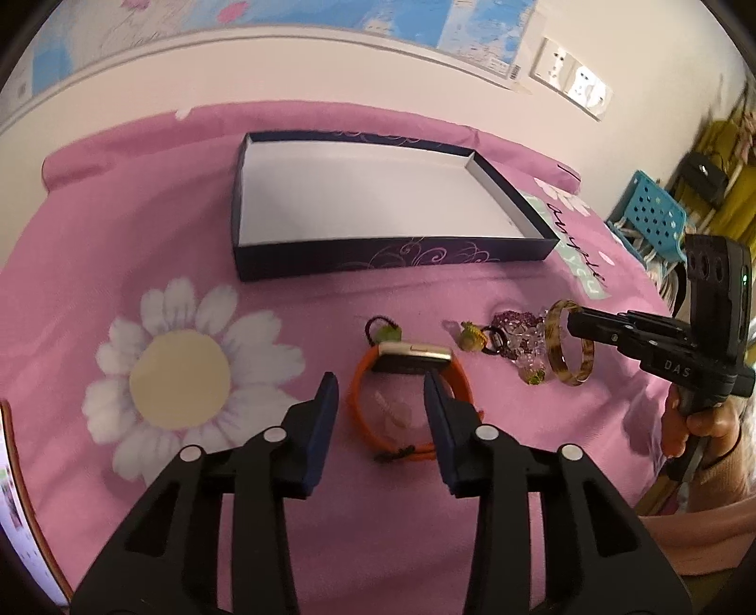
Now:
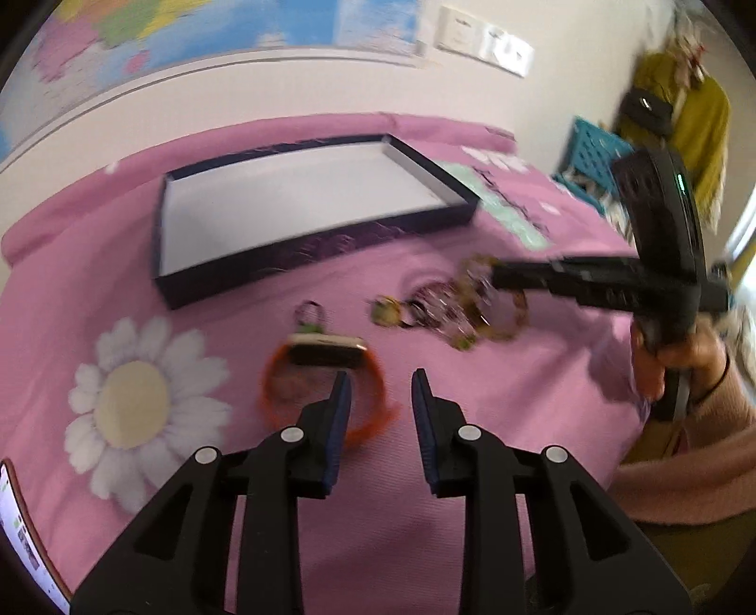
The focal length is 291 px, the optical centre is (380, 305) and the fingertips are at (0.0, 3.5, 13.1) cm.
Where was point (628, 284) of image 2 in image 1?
[681, 357]
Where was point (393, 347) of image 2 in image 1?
[472, 370]
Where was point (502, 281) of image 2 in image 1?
[578, 328]
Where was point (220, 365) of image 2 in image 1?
[294, 357]
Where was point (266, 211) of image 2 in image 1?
[352, 200]
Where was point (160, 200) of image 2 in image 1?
[239, 161]
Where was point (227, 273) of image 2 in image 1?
[313, 258]
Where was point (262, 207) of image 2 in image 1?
[348, 196]
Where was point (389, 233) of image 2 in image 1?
[478, 255]
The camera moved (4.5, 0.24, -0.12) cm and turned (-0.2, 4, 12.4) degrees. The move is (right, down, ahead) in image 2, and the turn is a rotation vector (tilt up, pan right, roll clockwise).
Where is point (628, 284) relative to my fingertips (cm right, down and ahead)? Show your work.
In image 1: (681, 357)
Lens distortion: too large to triangulate
Estimated depth: about 11.1 cm
Right of the camera: about 13.0 cm
Down from the camera: about -1.1 cm
Offset = (right, down, depth) - fingertips = (13.0, -1.1, 11.1) - (0.0, 3.5, 13.1) = (13.0, -4.6, -2.0) cm
If I closed now, would that point be between the fingertips? no
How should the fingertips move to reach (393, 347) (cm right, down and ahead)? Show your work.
In image 1: (472, 370)
Lens distortion: small
Corrected for the turn = (472, 370) rotated by (0.2, -4, -12.4) degrees = (462, 349)
Shift in x = 462 - 393 = 69 px
Pixels from centre = 462 - 380 = 82 px
Depth = (focal length * move right - pixels from centre * move ahead) / shift = (291 * 4.5 - 82 * (-0.12)) / 69 = (1309.5 - (-9.84)) / 69 = 1319.34 / 69 = 19.1 cm
Right of the camera = (x - centre x) * depth / focal length = (393 - 380) * 19.1 / 291 = 0.9 cm
Down from the camera = (y - centre y) * depth / focal length = (347 - 305) * 19.1 / 291 = 2.8 cm
Offset = (right, down, depth) - fingertips = (0.9, 2.8, 19.1) - (0.0, 3.5, 13.1) = (0.9, -0.7, 6.0) cm
If I closed now, would that point be between the fingertips? no
